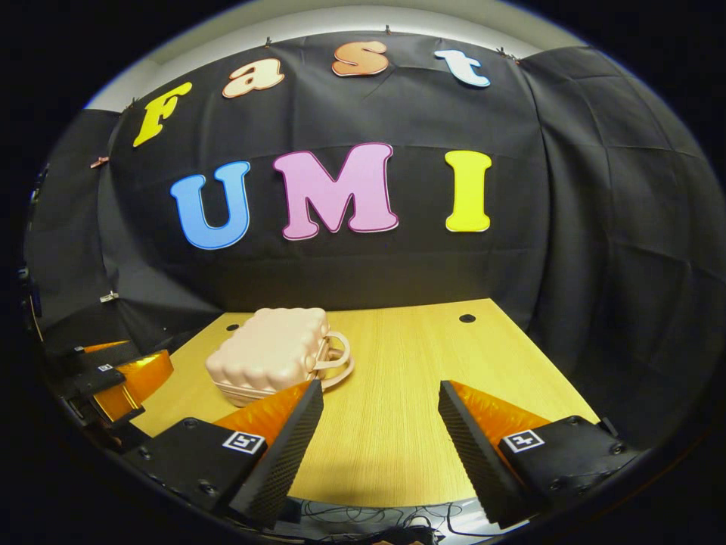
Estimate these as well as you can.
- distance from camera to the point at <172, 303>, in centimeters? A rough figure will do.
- Somewhere near 78 centimeters.
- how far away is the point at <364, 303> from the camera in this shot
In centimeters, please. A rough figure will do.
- Estimated at 86 centimeters.
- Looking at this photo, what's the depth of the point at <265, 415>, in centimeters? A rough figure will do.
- Roughly 10 centimeters.
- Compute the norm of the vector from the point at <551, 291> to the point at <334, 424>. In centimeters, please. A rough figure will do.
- My estimate is 94 centimeters.
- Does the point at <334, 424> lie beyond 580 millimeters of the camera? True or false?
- False
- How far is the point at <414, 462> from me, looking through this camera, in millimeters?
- It's about 268 millimeters away.
